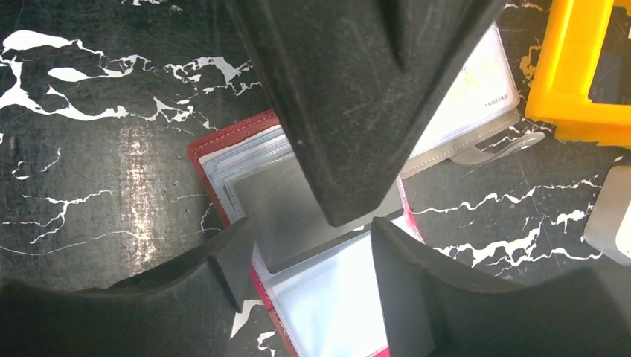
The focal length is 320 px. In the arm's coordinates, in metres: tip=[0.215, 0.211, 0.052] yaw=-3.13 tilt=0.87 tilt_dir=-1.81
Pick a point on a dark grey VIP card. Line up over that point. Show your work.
Dark grey VIP card: at (296, 234)
Where the gripper would land: (288, 213)
Gap right in the picture ≈ 0.005 m
Gap up in the picture ≈ -0.011 m
Picture right, in the arm's axes = (cos(yaw), sin(yaw)) = (cos(-3.13), sin(-3.13)) = (-1.000, -0.012)
Picture up, in the arm's axes = (-sin(yaw), cos(yaw)) = (0.012, -1.000)
Move = gap right × picture right + gap up × picture up = 0.005 × (-1.000, -0.012) + (-0.011) × (0.012, -1.000) = (-0.005, 0.011) m
New position = tip + move = (0.215, 0.211) + (-0.005, 0.011) = (0.210, 0.222) m
Distance to move = √((-0.005)² + 0.011²) = 0.012 m
Lined up before moving (within 0.02 m)? 0.012 < 0.02, so yes
